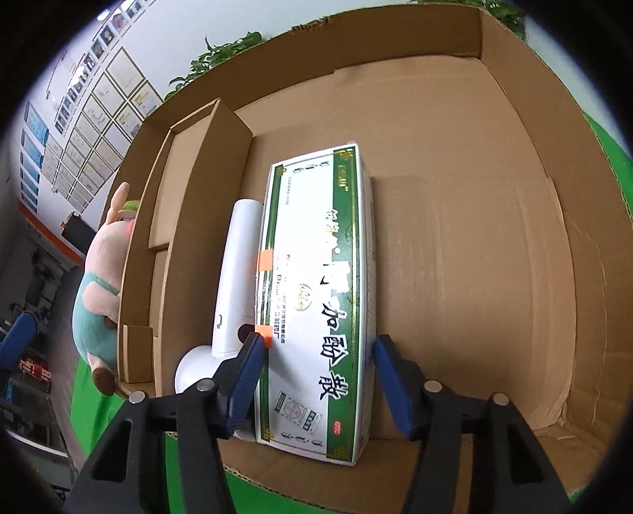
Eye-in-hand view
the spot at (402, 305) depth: 14 centimeters
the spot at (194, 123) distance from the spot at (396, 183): 23 centimeters
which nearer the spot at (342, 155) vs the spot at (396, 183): the spot at (342, 155)
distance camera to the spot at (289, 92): 24 centimeters
